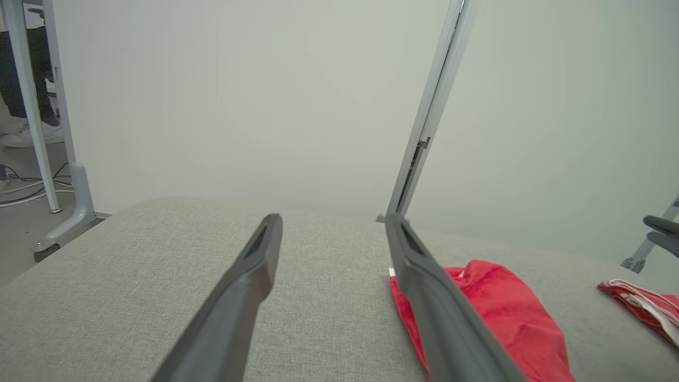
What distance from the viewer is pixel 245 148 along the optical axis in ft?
2.451

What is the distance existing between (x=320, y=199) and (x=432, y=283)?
0.752 meters

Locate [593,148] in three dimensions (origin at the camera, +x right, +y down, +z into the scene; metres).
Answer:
(0.785, -0.114, 0.772)

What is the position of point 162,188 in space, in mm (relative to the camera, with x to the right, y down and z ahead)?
(-529, 8, 784)

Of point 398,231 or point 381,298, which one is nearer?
point 398,231

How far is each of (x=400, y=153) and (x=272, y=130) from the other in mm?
372

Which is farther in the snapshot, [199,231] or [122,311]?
[199,231]

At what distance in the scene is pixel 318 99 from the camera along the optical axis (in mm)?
700

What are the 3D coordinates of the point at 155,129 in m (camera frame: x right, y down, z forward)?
(-0.502, -0.155, 0.711)

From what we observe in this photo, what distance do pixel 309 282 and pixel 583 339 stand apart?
13.09 inches

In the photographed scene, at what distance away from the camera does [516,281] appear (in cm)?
29.0

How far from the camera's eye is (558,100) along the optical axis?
717 mm

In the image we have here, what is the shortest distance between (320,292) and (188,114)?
0.640m

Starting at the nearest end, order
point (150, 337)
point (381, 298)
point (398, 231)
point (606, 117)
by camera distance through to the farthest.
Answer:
point (398, 231) < point (150, 337) < point (381, 298) < point (606, 117)

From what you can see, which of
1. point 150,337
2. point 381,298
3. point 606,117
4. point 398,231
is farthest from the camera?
point 606,117

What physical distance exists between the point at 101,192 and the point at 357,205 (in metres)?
0.791

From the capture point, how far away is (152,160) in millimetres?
747

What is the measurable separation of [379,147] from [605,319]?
571mm

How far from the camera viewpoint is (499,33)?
653 mm

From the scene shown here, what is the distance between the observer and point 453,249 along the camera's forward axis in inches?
17.67

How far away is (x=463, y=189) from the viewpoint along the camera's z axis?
2.692 ft

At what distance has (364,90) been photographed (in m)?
0.698

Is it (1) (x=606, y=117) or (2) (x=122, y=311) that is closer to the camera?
(2) (x=122, y=311)
